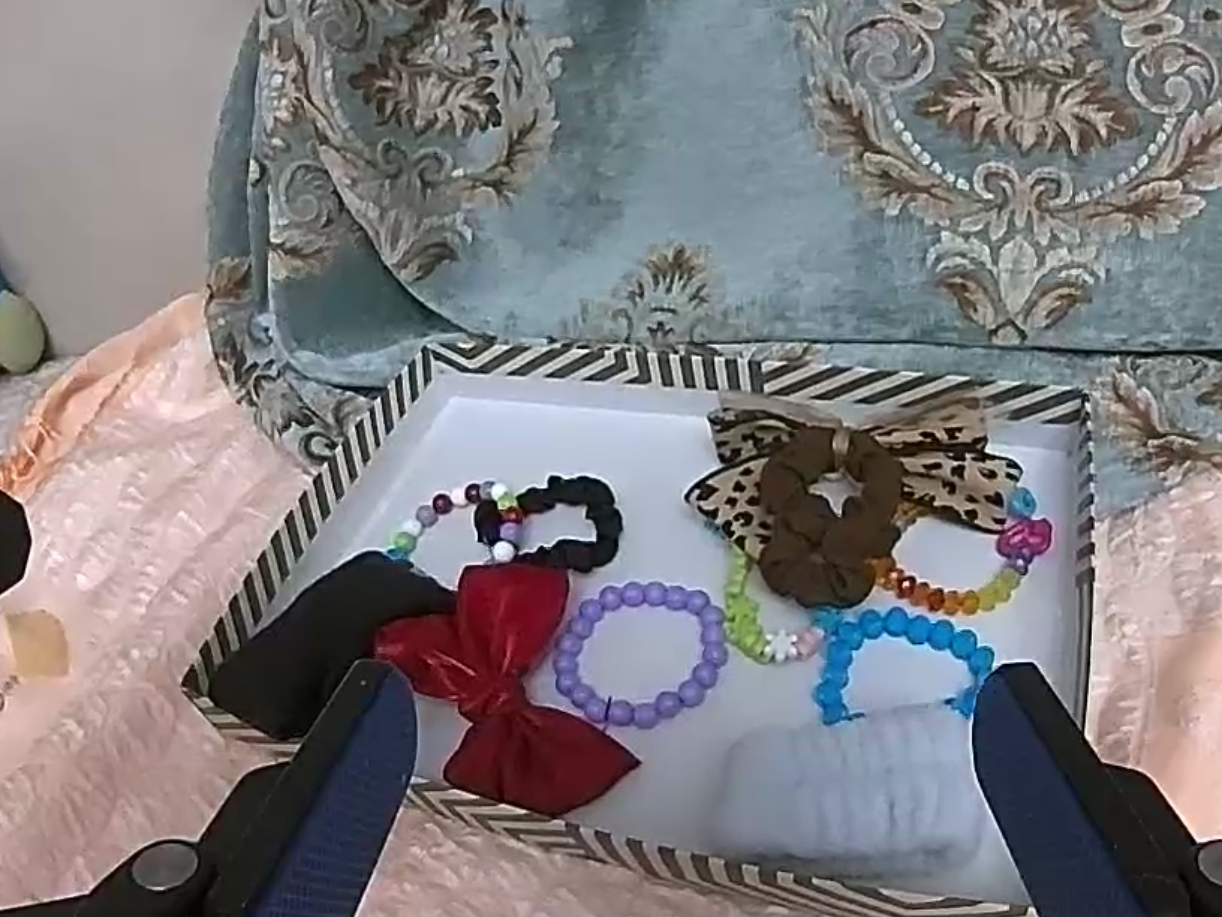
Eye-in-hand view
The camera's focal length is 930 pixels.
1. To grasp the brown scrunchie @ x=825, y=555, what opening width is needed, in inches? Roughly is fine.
2 in
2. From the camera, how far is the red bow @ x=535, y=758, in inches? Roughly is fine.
12 in
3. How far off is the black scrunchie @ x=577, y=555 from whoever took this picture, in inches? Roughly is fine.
15 in
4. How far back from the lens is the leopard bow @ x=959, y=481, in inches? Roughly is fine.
14 in
